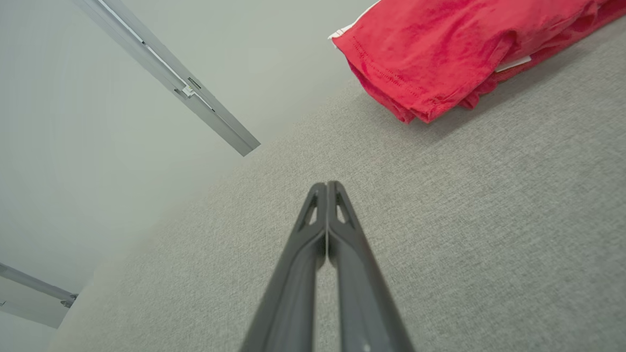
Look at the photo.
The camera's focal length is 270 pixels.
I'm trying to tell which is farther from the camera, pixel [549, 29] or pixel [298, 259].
That's pixel [549, 29].

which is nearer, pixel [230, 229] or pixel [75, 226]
Pixel [230, 229] sits closer.

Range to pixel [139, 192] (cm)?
About 86.2 cm.

